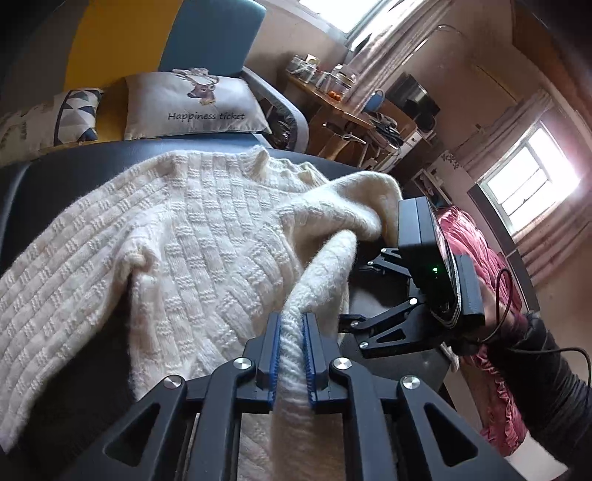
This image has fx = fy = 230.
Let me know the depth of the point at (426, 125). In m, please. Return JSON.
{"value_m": 1.858}

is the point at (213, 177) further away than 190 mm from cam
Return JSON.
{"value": true}

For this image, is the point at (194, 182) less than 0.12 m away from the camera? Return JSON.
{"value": false}

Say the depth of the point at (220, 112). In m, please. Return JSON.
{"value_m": 0.622}

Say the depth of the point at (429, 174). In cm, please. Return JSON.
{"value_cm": 224.9}

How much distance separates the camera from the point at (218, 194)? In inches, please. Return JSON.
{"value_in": 10.2}

